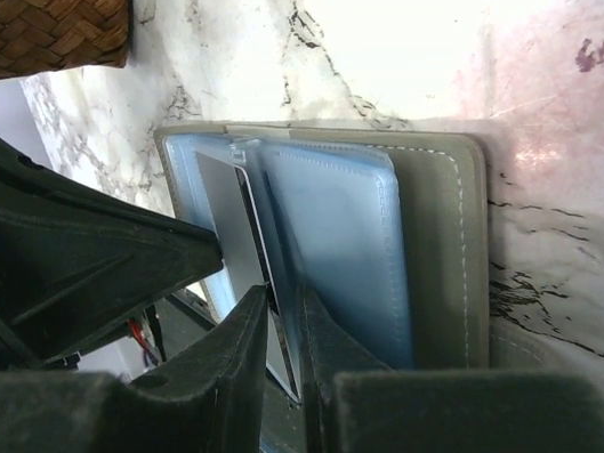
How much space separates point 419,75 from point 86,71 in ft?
0.904

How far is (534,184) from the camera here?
0.079 metres

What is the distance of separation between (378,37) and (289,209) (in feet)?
0.175

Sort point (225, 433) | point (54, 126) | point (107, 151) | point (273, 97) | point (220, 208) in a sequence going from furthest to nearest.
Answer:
1. point (54, 126)
2. point (107, 151)
3. point (220, 208)
4. point (273, 97)
5. point (225, 433)

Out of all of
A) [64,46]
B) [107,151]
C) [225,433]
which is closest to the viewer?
[225,433]

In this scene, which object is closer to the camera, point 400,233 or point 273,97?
point 400,233

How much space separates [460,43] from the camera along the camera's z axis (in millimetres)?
82

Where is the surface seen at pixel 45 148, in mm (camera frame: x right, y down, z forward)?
(-383, -116, 664)

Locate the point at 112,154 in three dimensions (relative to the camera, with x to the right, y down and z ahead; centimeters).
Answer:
(-13.6, -5.2, 32.2)

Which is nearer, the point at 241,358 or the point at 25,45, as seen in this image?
the point at 241,358

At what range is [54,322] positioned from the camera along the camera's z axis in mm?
172

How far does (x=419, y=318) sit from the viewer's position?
0.108 m

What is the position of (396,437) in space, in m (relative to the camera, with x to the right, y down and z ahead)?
(0.006, 0.014, 0.030)

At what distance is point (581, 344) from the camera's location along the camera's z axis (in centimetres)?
8.2

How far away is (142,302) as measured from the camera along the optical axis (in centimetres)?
18.4

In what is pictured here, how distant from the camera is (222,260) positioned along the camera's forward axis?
7.43 inches

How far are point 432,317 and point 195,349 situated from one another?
5.4 centimetres

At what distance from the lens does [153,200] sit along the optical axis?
278 millimetres

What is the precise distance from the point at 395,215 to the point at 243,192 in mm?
59

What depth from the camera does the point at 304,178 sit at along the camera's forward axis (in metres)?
0.118

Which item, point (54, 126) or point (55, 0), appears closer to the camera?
point (55, 0)
